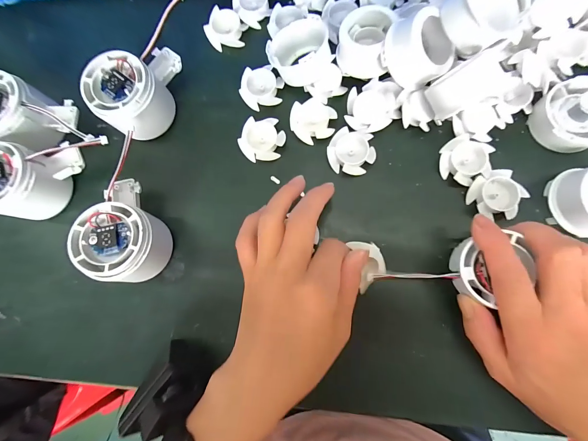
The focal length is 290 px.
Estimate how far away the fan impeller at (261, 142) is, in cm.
26.7
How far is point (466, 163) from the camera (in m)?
0.239
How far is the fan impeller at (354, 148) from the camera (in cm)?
25.6
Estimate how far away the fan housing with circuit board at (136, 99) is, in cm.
26.3
